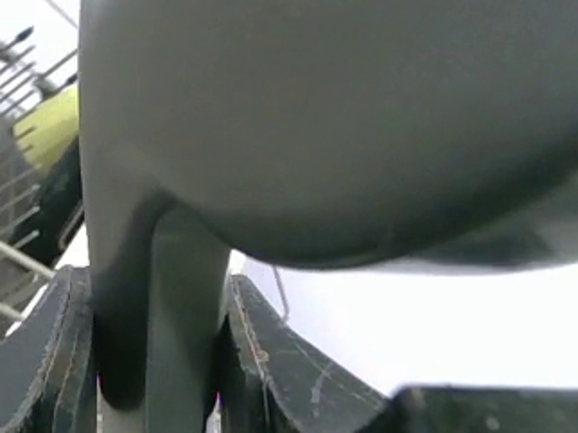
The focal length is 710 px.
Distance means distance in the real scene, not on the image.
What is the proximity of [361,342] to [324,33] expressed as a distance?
840 millimetres

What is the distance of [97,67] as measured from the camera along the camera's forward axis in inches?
3.80

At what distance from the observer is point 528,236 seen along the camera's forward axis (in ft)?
0.252

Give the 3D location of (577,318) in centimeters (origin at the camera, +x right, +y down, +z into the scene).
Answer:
(30.4, 10.9, 81.1)

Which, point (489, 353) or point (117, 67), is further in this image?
point (489, 353)

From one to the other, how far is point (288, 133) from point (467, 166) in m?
0.021

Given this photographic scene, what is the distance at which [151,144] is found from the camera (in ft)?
0.309

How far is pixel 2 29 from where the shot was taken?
738 mm

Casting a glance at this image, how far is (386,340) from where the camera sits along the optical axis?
2.898 feet

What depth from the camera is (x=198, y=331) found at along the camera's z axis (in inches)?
4.61

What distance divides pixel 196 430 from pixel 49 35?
71.7 centimetres

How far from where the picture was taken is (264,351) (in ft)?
0.324

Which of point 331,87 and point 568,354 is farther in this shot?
point 568,354

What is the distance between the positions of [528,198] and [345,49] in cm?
2.3

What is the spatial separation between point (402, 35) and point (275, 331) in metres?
0.052

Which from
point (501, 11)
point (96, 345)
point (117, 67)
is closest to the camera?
point (501, 11)

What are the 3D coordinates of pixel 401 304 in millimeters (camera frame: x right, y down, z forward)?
(132, 106, 889)

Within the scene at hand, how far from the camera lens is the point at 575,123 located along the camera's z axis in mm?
65

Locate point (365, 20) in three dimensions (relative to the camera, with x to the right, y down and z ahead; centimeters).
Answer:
(0.8, -2.0, 7.4)

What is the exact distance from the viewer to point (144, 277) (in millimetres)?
107

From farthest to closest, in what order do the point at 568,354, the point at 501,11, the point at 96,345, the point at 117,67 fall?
the point at 568,354 → the point at 96,345 → the point at 117,67 → the point at 501,11

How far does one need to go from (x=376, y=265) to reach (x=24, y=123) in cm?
73.9

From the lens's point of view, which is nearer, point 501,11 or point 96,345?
point 501,11
